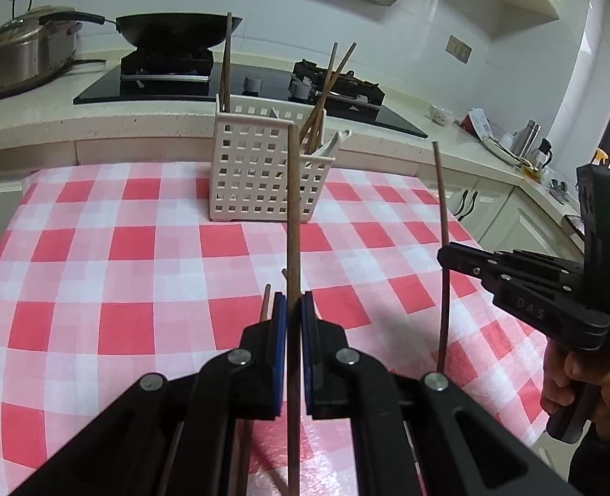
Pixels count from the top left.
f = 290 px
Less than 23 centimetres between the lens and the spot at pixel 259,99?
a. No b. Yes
a. No
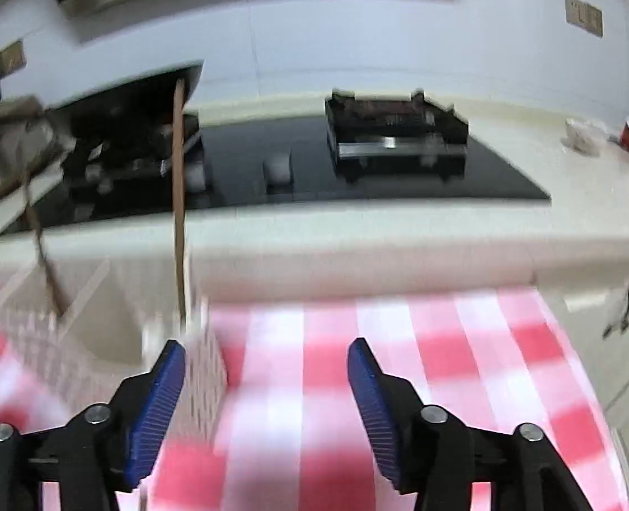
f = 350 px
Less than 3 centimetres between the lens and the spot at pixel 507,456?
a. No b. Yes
a. No
